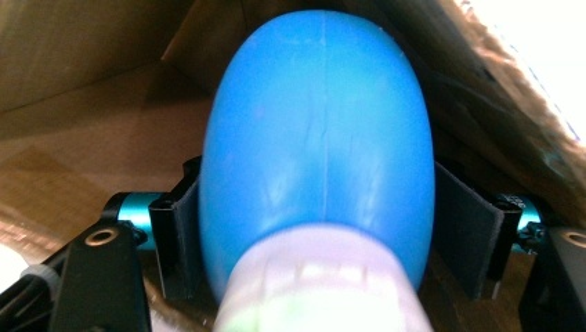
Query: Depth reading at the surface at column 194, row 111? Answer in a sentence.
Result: The camera sees the surface at column 194, row 111 at a depth of 179mm.
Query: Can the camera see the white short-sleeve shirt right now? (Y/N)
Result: N
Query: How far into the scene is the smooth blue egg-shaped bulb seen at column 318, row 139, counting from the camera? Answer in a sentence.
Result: Measured from the camera, the smooth blue egg-shaped bulb seen at column 318, row 139 is 62mm away.
